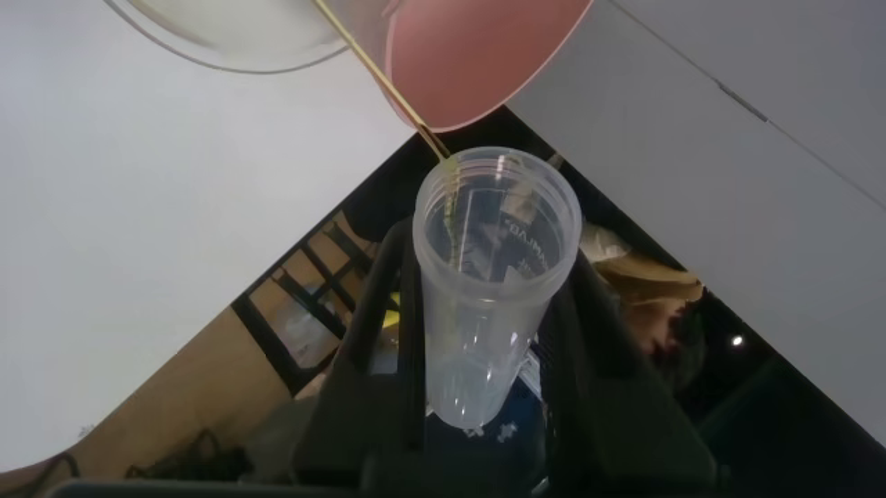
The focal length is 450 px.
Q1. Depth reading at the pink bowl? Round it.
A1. Estimated at 0.26 m.

